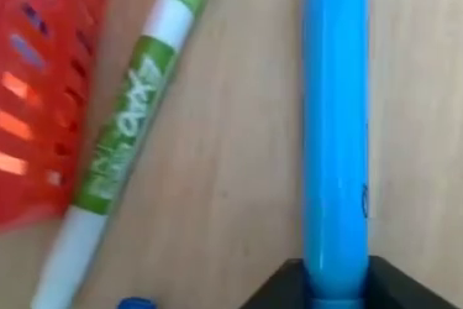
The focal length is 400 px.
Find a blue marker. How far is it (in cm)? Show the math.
Location: (336, 68)
Edge pixels: (304, 197), (367, 197)
Size in pixels = 367 - 304 = 63 px
True size ~ 1.5 cm
Distance from the camera = focal length * true size / size in pixels = 400 * 1.5 / 63 = 9.5 cm
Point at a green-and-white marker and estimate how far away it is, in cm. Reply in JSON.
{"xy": [82, 221], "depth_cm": 9.8}
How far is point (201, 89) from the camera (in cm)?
10.9
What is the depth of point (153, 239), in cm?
10.6
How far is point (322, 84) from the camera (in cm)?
9.5
